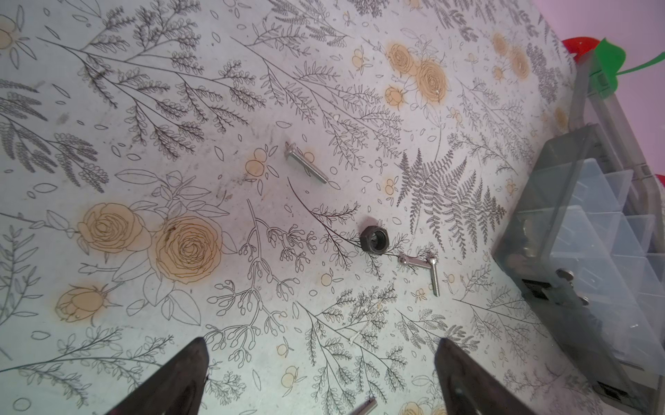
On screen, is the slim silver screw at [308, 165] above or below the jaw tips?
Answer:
above
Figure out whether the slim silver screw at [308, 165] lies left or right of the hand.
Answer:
left
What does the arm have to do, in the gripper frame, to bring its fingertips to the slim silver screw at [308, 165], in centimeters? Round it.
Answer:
1 cm to the left, then 4 cm up, then 11 cm forward
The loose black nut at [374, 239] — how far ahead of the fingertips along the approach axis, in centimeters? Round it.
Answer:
10 cm
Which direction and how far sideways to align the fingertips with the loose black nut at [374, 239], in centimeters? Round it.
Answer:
4 cm to the right
